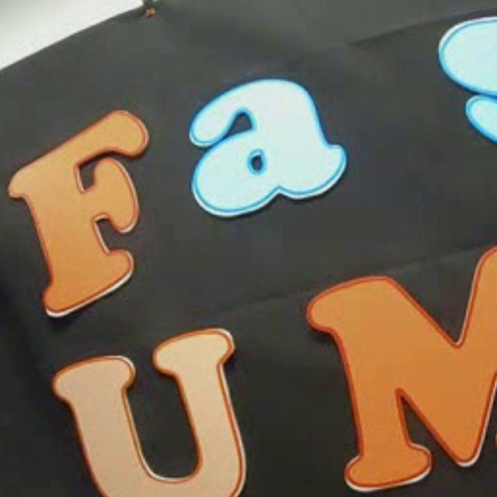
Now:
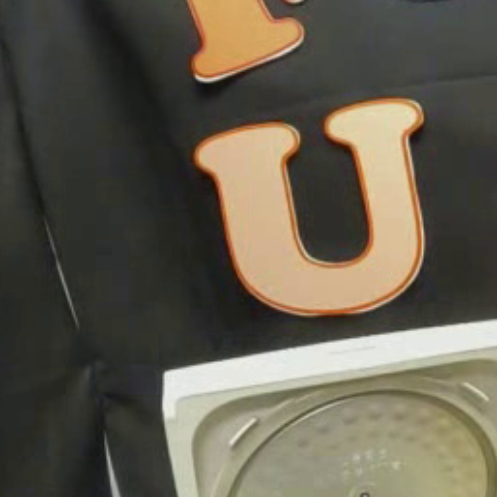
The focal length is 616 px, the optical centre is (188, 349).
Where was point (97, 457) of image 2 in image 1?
out of view
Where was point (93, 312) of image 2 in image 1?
out of view
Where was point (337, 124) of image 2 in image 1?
[162, 356]
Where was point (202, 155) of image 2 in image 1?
[58, 385]
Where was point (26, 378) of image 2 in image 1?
out of view
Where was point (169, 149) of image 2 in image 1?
[34, 374]
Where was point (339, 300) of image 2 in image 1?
out of view
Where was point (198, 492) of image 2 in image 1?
out of view
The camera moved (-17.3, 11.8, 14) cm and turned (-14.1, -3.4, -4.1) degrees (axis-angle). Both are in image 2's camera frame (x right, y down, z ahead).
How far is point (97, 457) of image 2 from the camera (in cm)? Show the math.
Match in image 1: out of view, so can't triangulate
Estimated depth: about 108.1 cm
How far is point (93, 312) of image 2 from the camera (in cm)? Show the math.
Match in image 1: out of view, so can't triangulate
Estimated depth: about 103.9 cm
